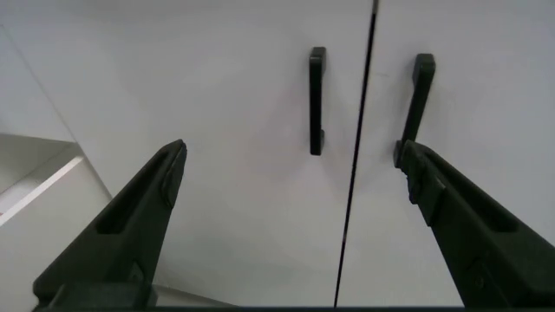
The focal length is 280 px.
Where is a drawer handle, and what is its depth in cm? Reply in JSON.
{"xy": [316, 61], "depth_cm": 21.8}
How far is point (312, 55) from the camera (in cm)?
22.1
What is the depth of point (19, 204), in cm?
37.5
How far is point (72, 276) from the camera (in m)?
0.063
